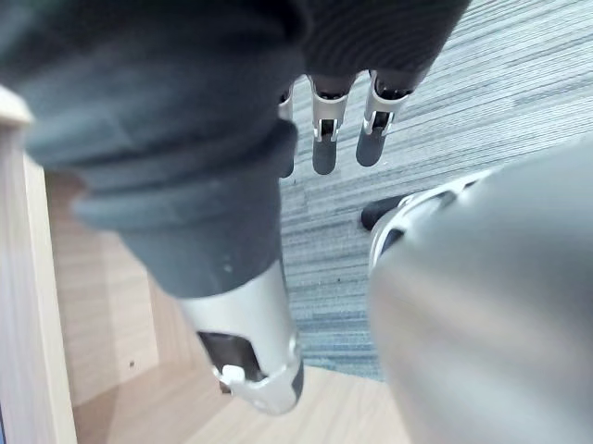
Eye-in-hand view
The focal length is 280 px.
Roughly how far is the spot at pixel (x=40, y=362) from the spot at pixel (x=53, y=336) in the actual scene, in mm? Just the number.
29
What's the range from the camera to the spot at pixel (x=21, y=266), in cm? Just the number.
31
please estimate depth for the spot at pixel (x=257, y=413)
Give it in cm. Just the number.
46
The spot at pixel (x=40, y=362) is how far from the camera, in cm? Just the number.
29
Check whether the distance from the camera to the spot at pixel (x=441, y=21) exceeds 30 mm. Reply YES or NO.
YES.
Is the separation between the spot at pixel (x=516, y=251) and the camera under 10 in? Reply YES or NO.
YES.
